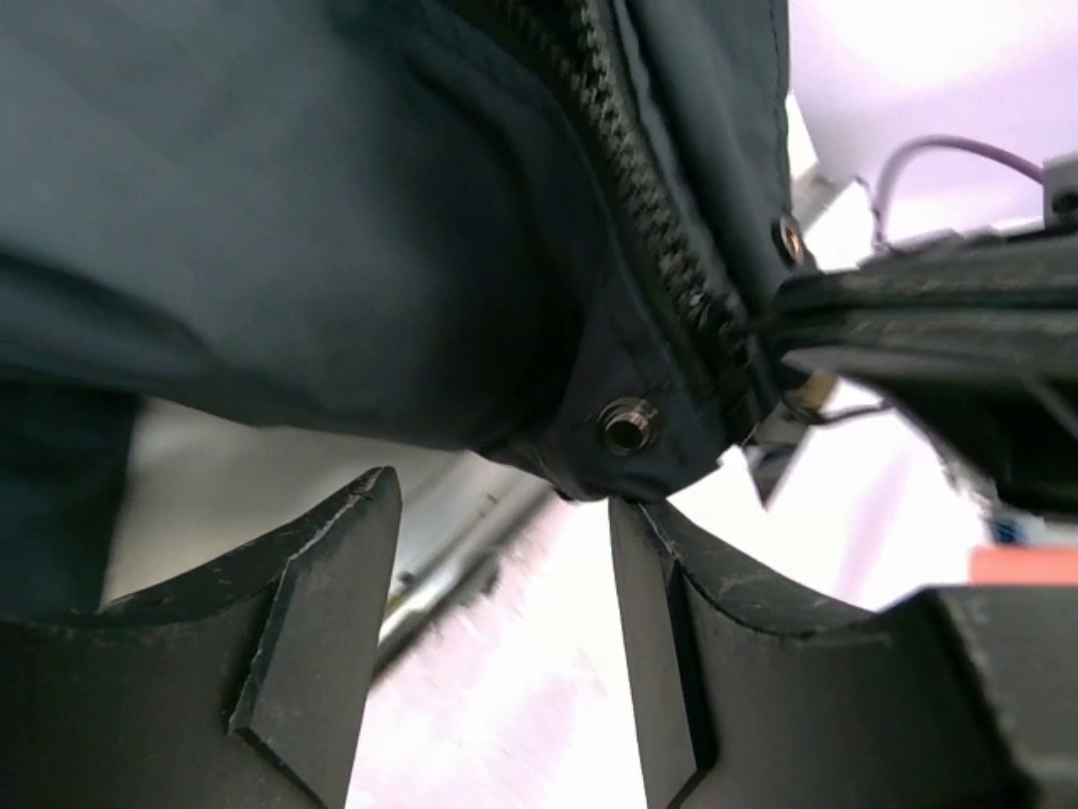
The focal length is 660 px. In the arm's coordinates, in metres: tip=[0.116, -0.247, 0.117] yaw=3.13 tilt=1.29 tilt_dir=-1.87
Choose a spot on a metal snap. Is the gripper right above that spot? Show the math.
Metal snap: pixel (630, 420)
Where the gripper would land: (502, 485)
Gap right in the image ≈ -0.010 m, after correcting for the viewing angle (in raw pixels, the point is right of the landing spot)
Gap up in the image ≈ 0.004 m
Image right, in the arm's axes = (cos(yaw), sin(yaw)) = (cos(3.13), sin(3.13)) = (-1.000, 0.012)
Image up, in the arm's axes = (-sin(yaw), cos(yaw)) = (-0.012, -1.000)
Move = gap right · image right + gap up · image up = -0.010 · (-1.000, 0.012) + 0.004 · (-0.012, -1.000) = (0.010, -0.004) m
Target = tip + move = (0.116, -0.247) + (0.010, -0.004) = (0.126, -0.251) m
Distance to move = √(0.010² + (-0.004)²) = 0.011 m
Lined up (within 0.02 m)? 0.011 < 0.02, so yes
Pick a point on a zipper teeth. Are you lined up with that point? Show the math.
Zipper teeth: pixel (704, 310)
Where the gripper would land: (502, 485)
Gap right in the image ≈ -0.011 m, after correcting for the viewing angle (in raw pixels, the point is right of the landing spot)
Gap up in the image ≈ 0.019 m
Image right, in the arm's axes = (cos(yaw), sin(yaw)) = (cos(3.13), sin(3.13)) = (-1.000, 0.012)
Image up, in the arm's axes = (-sin(yaw), cos(yaw)) = (-0.012, -1.000)
Move = gap right · image right + gap up · image up = -0.011 · (-1.000, 0.012) + 0.019 · (-0.012, -1.000) = (0.011, -0.019) m
Target = tip + move = (0.116, -0.247) + (0.011, -0.019) = (0.127, -0.266) m
Distance to move = √(0.011² + (-0.019)²) = 0.022 m
Lined up (within 0.02 m)? 0.022 ≥ 0.02, so no
